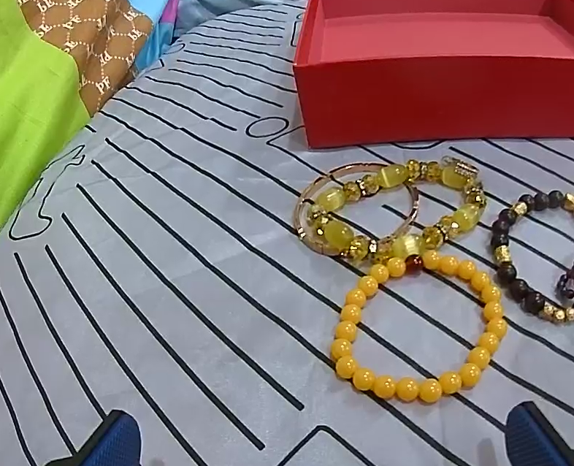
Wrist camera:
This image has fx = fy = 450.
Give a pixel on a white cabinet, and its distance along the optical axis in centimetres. not in this picture
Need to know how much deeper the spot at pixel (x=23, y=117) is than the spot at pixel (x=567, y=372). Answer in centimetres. 17.0 cm
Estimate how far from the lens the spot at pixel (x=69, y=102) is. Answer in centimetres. 33.1 cm
